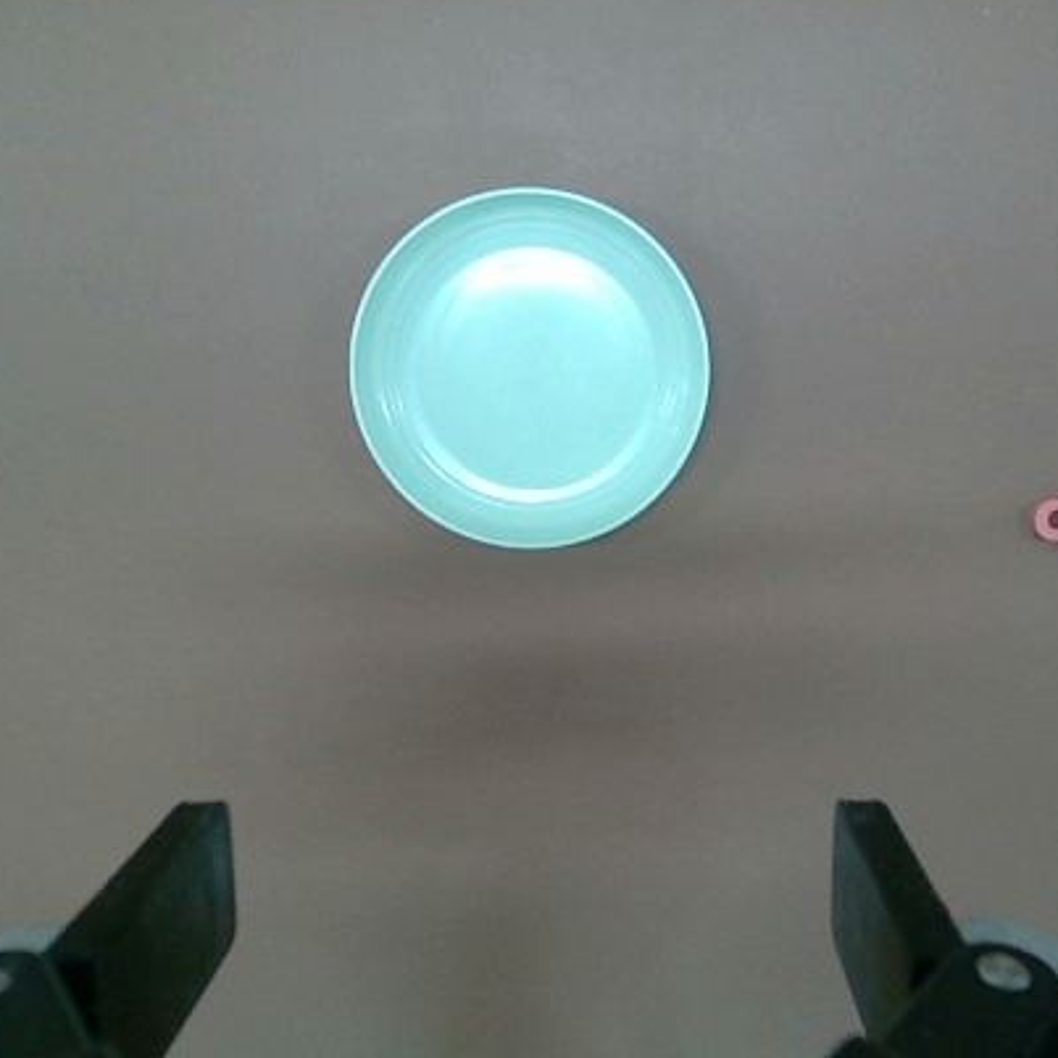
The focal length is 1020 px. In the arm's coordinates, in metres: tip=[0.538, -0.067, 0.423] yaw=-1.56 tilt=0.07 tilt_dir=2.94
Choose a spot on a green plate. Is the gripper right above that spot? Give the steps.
Green plate: pixel (530, 346)
Spot straight below the gripper: (593, 431)
Offset right in the picture: about -0.034 m
Offset up in the picture: about 0.049 m
Picture right, in the arm's axes = (cos(yaw), sin(yaw)) = (cos(-1.56), sin(-1.56)) = (0.011, -1.000)
Picture up, in the arm's axes = (-sin(yaw), cos(yaw)) = (1.000, 0.011)
Move = offset right * picture right + offset up * picture up = -0.034 * (0.011, -1.000) + 0.049 * (1.000, 0.011) = (0.049, 0.035) m
Goal = tip + move = (0.538, -0.067) + (0.049, 0.035) = (0.587, -0.032) m
Distance to move = sqrt(0.049^2 + 0.035^2) = 0.060 m
Lined up (within 0.02 m)? 0.060 >= 0.02, so no
